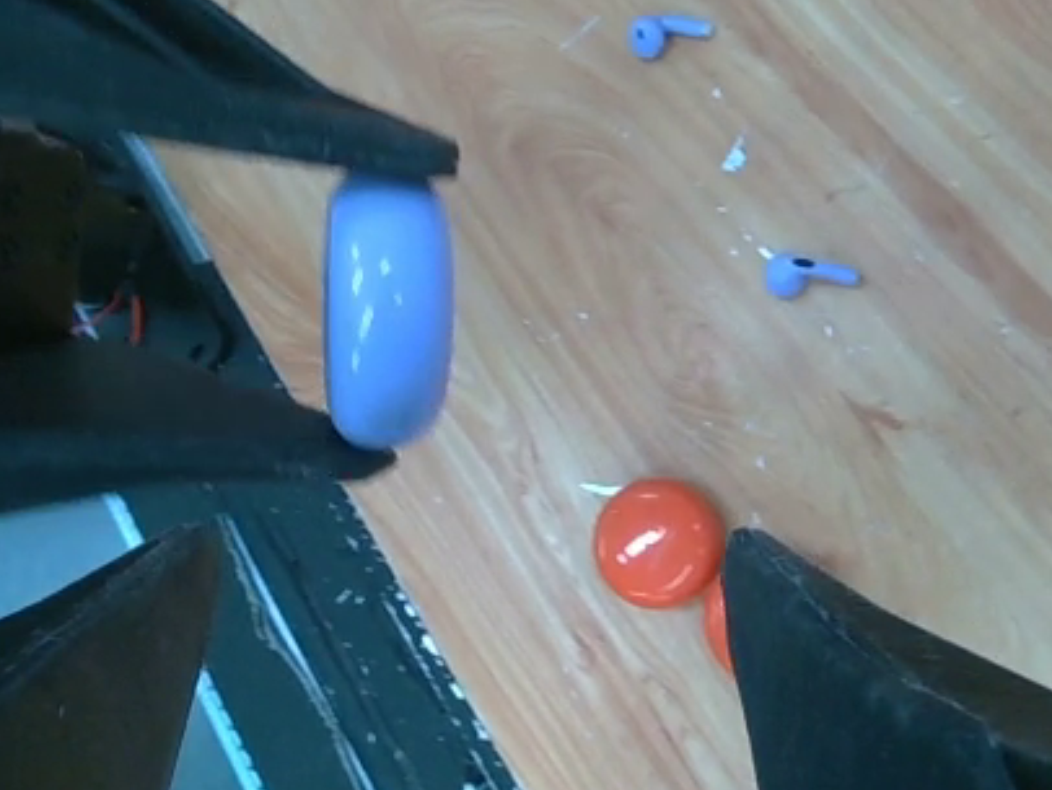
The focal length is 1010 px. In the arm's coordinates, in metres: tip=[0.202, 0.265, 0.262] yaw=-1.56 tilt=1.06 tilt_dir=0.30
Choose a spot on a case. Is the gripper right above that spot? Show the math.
Case: at (389, 306)
Spot straight below the gripper: (803, 554)
Gap right in the image ≈ -0.011 m
Gap up in the image ≈ 0.038 m
Image right, in the arm's axes = (cos(yaw), sin(yaw)) = (cos(-1.56), sin(-1.56)) = (0.011, -1.000)
Image up, in the arm's axes = (-sin(yaw), cos(yaw)) = (1.000, 0.011)
Move = gap right × image right + gap up × image up = -0.011 × (0.011, -1.000) + 0.038 × (1.000, 0.011) = (0.038, 0.011) m
Goal = tip + move = (0.202, 0.265) + (0.038, 0.011) = (0.240, 0.276) m
Length of the move = √(0.038² + 0.011²) = 0.040 m
Lined up (within 0.02 m)? 0.040 ≥ 0.02, so no
